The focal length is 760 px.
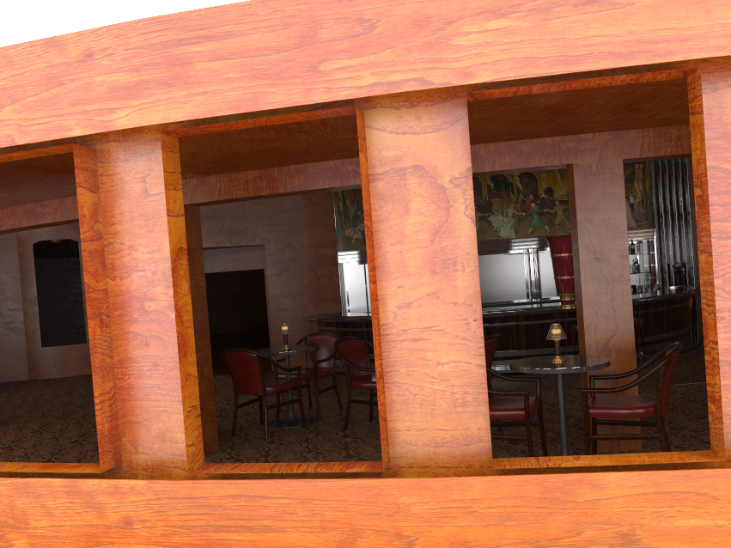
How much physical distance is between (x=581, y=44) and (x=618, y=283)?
293 centimetres

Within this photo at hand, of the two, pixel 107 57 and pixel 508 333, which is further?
pixel 508 333

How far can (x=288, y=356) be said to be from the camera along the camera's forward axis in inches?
287

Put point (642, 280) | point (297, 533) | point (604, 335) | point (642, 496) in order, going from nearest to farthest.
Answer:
1. point (642, 496)
2. point (297, 533)
3. point (604, 335)
4. point (642, 280)

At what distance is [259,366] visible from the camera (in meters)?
6.64

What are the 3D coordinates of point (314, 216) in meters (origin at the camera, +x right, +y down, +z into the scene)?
(-0.97, -1.10, 14.54)

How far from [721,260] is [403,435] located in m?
1.42

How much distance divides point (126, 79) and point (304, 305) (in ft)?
37.4

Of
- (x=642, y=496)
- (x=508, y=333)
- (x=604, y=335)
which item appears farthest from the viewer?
(x=508, y=333)

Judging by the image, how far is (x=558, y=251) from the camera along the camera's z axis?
765cm

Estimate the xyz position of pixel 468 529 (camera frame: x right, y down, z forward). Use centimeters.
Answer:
(39, 97, 287)

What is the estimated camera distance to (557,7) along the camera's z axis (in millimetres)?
2804

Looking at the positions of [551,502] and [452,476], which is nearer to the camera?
[551,502]

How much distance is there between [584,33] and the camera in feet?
9.16

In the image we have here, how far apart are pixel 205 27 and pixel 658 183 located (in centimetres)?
1358

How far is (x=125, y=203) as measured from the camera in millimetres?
3395

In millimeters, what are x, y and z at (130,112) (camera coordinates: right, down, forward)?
(-969, -663, 3129)

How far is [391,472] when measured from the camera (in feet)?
10.3

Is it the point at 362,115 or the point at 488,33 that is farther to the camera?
the point at 362,115

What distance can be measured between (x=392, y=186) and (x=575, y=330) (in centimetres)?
902

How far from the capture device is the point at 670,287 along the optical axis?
1468 centimetres

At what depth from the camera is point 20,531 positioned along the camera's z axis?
3.35 m

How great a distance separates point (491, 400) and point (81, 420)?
200 inches
